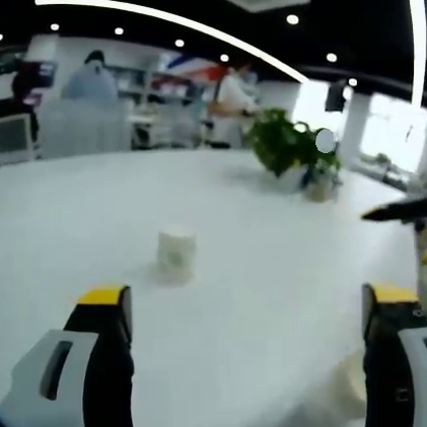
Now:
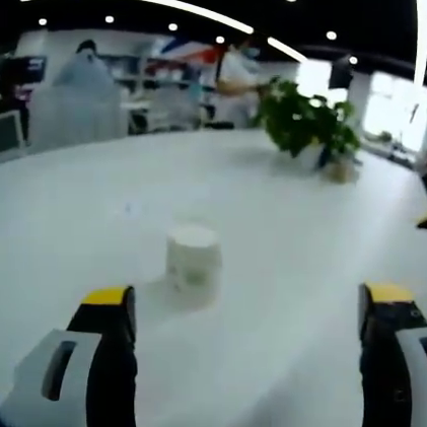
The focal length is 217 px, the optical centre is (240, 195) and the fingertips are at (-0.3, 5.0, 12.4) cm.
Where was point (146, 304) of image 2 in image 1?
[142, 303]
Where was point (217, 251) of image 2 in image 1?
[205, 257]
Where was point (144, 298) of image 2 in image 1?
[140, 297]
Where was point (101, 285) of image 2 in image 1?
[98, 284]
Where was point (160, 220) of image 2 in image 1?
[154, 226]
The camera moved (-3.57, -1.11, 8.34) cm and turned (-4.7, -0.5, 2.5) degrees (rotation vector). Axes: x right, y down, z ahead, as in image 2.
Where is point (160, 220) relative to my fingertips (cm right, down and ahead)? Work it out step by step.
Match in image 1: (154, 226)
Lens distortion: small
Corrected for the turn = (154, 226) rotated by (4.7, 0.5, -2.5) degrees = (158, 212)
Parallax in y = 212 - 220 = -8 px, too small to triangulate
Depth by eye ≈ 34.8 cm
Right of the camera ≈ -13.6 cm
Down from the camera ≈ 4.2 cm
From the fingertips = (right, down, depth) - fingertips = (-13.6, 4.2, 34.8) - (-0.3, 5.0, 12.4) = (-13.3, -0.8, 22.4) cm
Would the fingertips close on that exact spot? no
